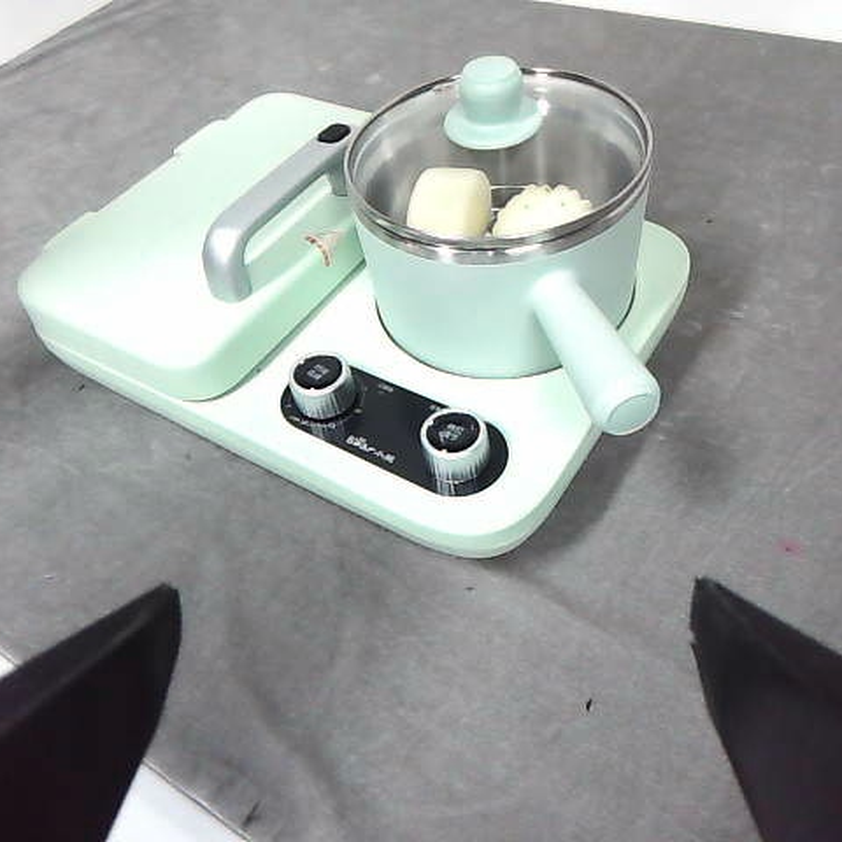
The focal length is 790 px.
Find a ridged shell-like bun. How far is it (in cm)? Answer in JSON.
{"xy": [542, 209], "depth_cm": 41.6}
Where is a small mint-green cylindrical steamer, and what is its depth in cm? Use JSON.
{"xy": [500, 246], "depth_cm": 36.0}
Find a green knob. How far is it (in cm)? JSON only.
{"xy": [492, 97], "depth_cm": 37.2}
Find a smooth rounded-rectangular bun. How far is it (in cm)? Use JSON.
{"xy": [451, 200], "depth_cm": 42.9}
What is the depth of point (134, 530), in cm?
45.6
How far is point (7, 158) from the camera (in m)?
0.749
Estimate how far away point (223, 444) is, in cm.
45.4
